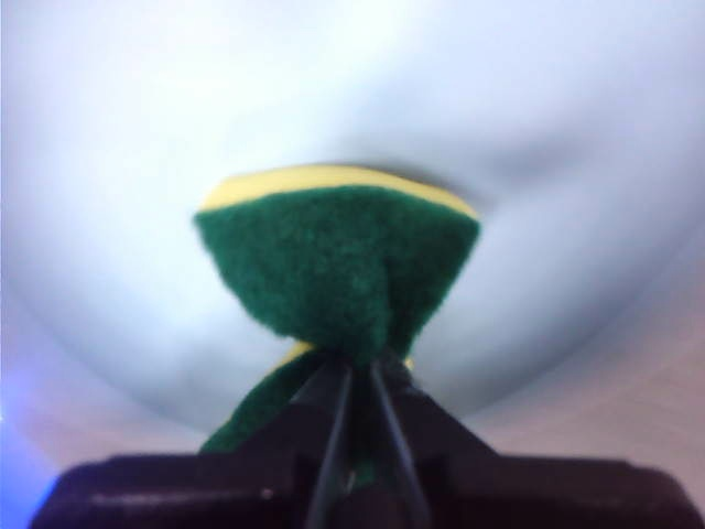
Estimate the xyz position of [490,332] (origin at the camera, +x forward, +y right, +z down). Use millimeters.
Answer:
(186, 48, 26)

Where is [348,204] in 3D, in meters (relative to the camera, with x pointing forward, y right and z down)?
(0.135, -0.003, -0.016)

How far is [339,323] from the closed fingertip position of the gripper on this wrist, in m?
0.012

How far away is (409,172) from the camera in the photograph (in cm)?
17.1

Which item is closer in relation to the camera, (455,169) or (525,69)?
(525,69)

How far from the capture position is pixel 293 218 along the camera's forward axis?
5.44 inches

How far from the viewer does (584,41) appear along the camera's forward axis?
141 millimetres

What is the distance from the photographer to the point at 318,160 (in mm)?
171

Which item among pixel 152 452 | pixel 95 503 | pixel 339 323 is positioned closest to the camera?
pixel 95 503

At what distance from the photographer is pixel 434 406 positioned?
0.318ft

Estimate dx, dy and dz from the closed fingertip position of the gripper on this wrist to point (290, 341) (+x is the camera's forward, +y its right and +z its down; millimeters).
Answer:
(46, -26, 2)

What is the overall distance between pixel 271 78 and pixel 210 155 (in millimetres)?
34

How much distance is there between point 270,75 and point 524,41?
76mm

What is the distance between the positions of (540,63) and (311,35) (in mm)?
68

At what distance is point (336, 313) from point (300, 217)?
0.029 m

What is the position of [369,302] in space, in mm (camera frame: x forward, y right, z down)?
(130, 2, 10)

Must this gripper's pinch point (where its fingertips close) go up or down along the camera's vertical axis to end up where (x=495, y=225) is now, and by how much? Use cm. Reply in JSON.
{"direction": "up", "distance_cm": 3.9}

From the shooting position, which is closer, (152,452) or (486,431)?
(152,452)

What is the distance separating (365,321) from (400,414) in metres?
0.040

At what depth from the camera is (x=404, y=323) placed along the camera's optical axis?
139 millimetres

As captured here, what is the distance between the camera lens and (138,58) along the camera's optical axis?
148 millimetres

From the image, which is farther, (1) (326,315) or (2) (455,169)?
(2) (455,169)

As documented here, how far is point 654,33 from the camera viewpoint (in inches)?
5.43

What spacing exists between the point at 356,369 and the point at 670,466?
0.197 m

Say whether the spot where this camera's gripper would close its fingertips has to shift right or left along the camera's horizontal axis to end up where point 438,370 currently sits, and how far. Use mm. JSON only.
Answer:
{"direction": "right", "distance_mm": 31}

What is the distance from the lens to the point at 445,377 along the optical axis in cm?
19.7

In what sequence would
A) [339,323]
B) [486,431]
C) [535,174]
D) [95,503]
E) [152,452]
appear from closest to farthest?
[95,503]
[339,323]
[535,174]
[152,452]
[486,431]
